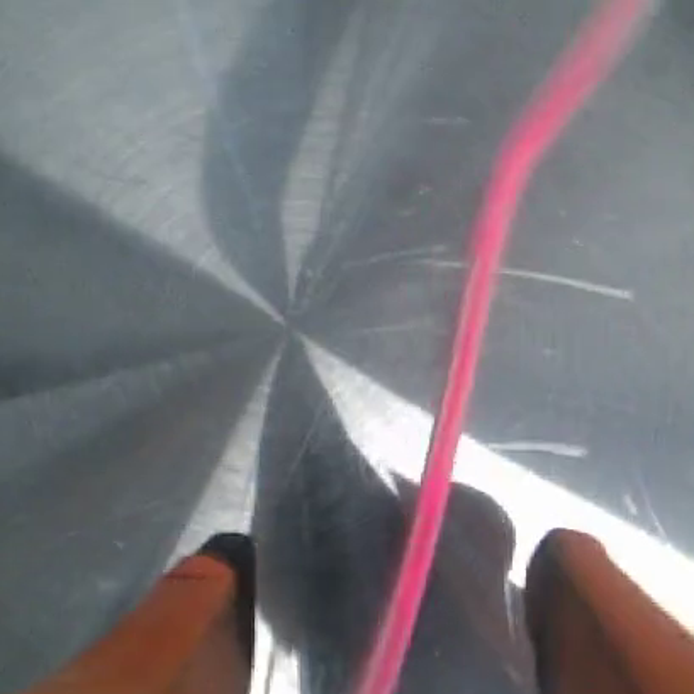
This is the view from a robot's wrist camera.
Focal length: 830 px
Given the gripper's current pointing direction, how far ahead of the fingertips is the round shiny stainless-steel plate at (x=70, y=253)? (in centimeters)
5.3 centimeters in the pointing direction.
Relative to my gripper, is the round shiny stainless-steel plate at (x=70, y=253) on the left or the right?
left
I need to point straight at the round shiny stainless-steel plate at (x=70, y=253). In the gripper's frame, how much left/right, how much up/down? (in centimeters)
The in-plane displacement from the gripper axis to the round shiny stainless-steel plate at (x=70, y=253) amounts to 6.1 centimeters left and 3.8 centimeters up.
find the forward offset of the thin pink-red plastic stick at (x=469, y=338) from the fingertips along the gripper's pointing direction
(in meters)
The thin pink-red plastic stick at (x=469, y=338) is 0.054 meters ahead.
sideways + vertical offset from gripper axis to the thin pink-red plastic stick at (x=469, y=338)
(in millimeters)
To line the gripper up with the thin pink-red plastic stick at (x=469, y=338) in its own frame, it should move 14 millimeters right and 21 millimeters up.
